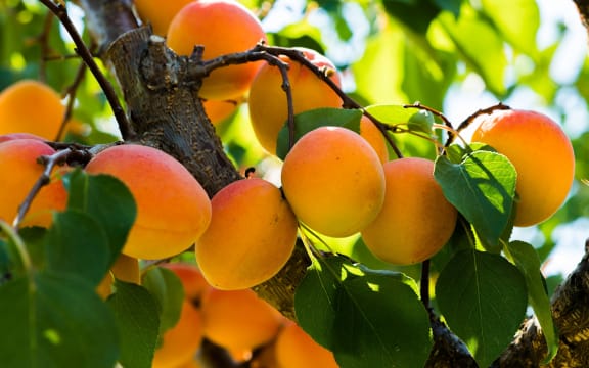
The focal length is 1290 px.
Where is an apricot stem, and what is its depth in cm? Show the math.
Location: (40, 182)
Endpoints: (12, 225), (66, 148)
Size in the image = √((66 − 12)² + (225 − 148)²) = 94 px
Real size ≈ 3.7 cm
Depth = focal length × real size / size in the image = 1290 × 3.7 / 94 = 50.8 cm
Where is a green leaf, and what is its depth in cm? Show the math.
Location: (536, 291)
Endpoints: (519, 241), (555, 355)
Size in the image = √((555 − 519)² + (355 − 241)²) = 120 px
Real size ≈ 5.3 cm
Depth = focal length × real size / size in the image = 1290 × 5.3 / 120 = 57.0 cm
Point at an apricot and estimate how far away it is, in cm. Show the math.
Location: (156, 199)
Endpoints: (120, 145), (188, 246)
Size in the image = √((188 − 120)² + (246 − 145)²) = 122 px
Real size ≈ 4.9 cm
Depth = focal length × real size / size in the image = 1290 × 4.9 / 122 = 51.8 cm
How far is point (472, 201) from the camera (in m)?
0.544
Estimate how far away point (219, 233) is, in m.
0.560
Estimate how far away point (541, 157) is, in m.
0.608
